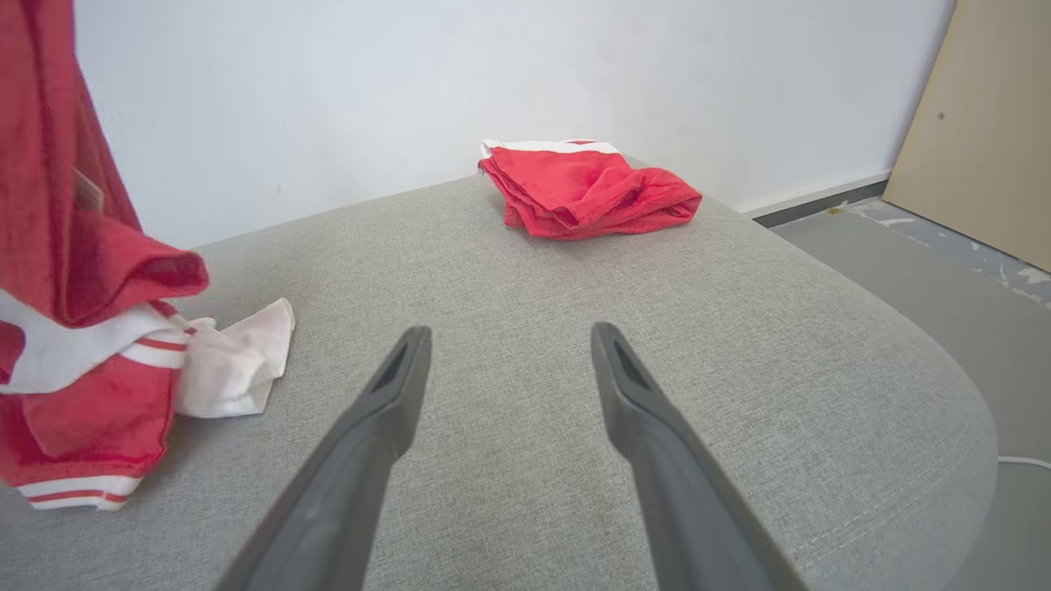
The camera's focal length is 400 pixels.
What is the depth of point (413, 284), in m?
0.310
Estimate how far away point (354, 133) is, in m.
0.580
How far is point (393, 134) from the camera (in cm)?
59.5
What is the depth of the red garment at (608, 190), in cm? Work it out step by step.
True size ≈ 16.5 cm
Endpoints: (500, 189), (696, 191)
Apparent size = √((696 − 500)² + (191 − 189)²) = 196 px
Distance from the camera = focal length × true size ÷ apparent size = 400 × 16.5 ÷ 196 = 33.7 cm
